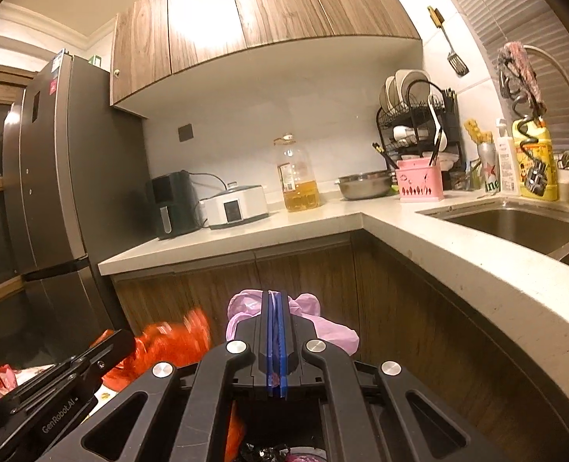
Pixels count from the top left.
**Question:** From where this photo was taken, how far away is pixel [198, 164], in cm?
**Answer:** It's roughly 122.2 centimeters from the lens.

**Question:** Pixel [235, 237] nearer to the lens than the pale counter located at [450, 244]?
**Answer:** no

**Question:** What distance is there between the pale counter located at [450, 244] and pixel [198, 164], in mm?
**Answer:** Roughly 1240 millimeters in a straight line.

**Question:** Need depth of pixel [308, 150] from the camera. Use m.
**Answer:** It's roughly 1.197 meters from the lens.

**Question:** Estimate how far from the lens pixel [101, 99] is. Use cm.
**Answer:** Roughly 78.0 centimeters.

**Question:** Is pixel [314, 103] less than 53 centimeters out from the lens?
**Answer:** no

